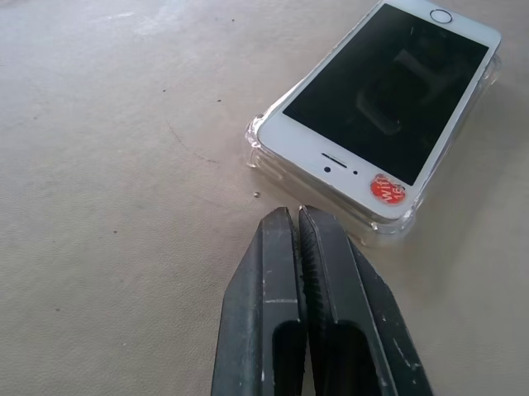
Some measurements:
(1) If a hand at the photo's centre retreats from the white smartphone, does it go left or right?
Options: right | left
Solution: left
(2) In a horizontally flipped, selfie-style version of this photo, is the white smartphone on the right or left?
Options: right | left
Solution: left
